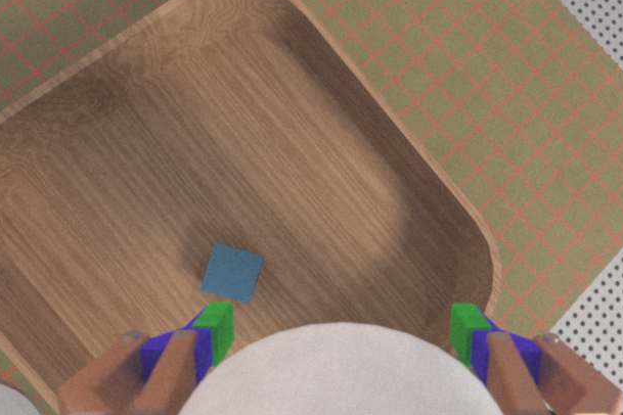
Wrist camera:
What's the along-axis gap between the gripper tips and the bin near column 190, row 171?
18.2 cm from the fingertips.

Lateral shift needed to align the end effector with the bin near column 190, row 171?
Estimate: 11.9 cm left.

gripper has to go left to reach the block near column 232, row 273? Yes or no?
yes

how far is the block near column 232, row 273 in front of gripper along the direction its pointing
Roughly 14.1 cm.

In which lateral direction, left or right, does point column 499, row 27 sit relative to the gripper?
Right!

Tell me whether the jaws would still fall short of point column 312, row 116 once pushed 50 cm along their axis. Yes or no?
no

